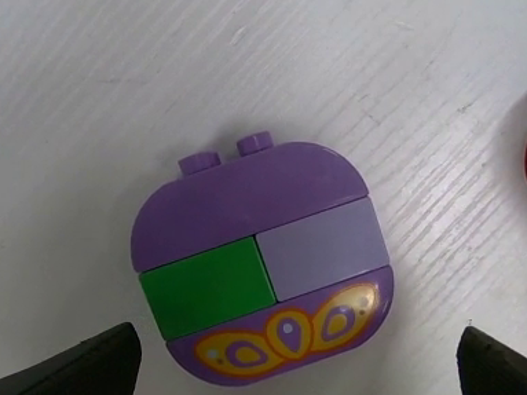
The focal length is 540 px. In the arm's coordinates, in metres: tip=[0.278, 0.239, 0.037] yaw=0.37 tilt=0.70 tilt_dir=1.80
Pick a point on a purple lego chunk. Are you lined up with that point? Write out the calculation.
Purple lego chunk: at (260, 263)
Going straight down, the gripper lands at: (295, 337)
Error right in the picture ≈ -0.009 m
Error up in the picture ≈ 0.022 m
Picture right, in the arm's axes = (cos(yaw), sin(yaw)) = (cos(0.37), sin(0.37)) = (0.932, 0.362)
Picture up, in the arm's axes = (-sin(yaw), cos(yaw)) = (-0.362, 0.932)
Move = error right * picture right + error up * picture up = -0.009 * (0.932, 0.362) + 0.022 * (-0.362, 0.932) = (-0.016, 0.017) m
Goal = tip + move = (0.278, 0.239) + (-0.016, 0.017) = (0.262, 0.256) m
Length of the move = sqrt((-0.016)^2 + 0.017^2) = 0.023 m
Lined up (within 0.02 m)? 0.023 >= 0.02, so no
